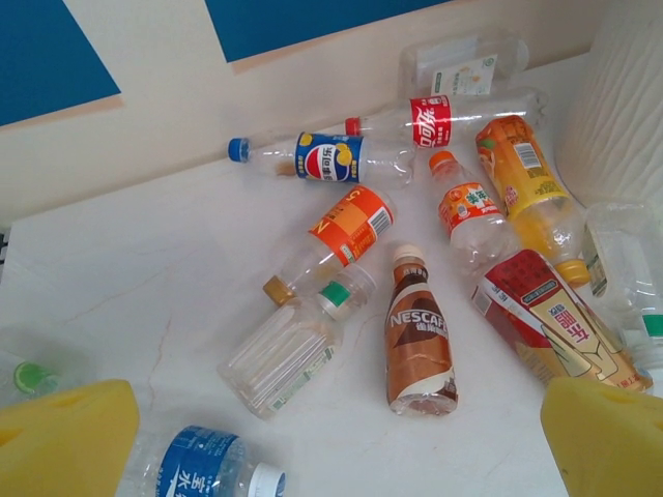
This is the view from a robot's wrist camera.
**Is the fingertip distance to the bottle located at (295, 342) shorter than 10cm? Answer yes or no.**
no

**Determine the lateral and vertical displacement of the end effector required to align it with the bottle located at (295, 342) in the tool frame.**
left 3.6cm, then down 16.1cm

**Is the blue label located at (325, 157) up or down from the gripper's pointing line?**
down

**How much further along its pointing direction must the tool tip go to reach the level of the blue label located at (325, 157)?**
40.0cm

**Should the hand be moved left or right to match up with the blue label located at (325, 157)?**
left

